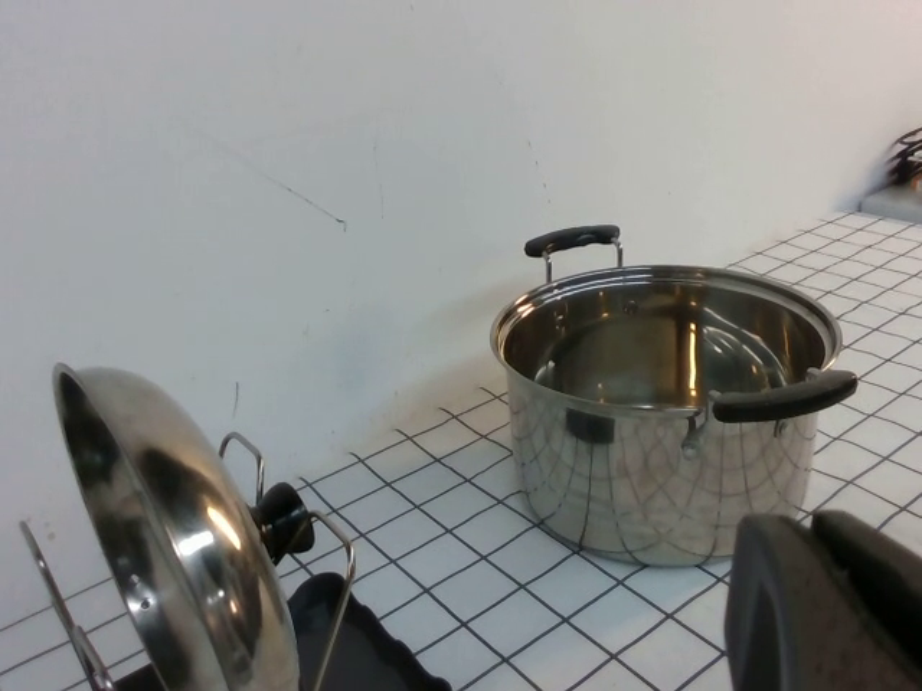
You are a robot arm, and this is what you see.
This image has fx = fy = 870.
Query: Estimate where the lid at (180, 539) is relative to the camera in 3D, returning x, y, z in inches with axes x right, y down, z forward.
Result: -4.0, 2.6, 12.7
